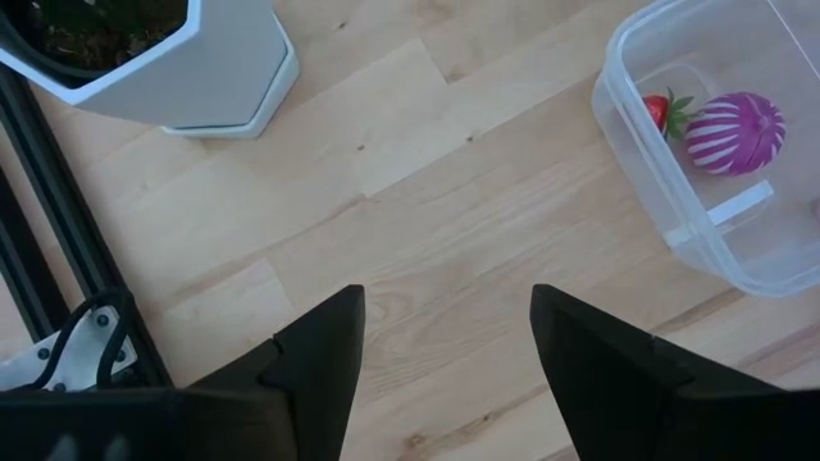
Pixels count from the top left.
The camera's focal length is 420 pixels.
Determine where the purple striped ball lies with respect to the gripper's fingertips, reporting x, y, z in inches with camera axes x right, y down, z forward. (7.7, -3.3, 5.9)
